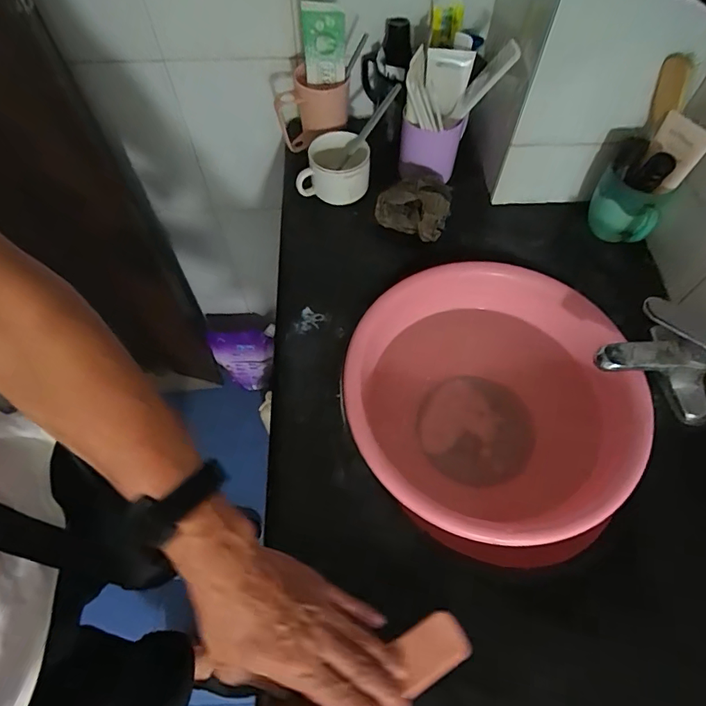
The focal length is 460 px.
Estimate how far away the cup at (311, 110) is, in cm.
69.3
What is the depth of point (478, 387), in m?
0.524
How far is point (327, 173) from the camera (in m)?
0.657
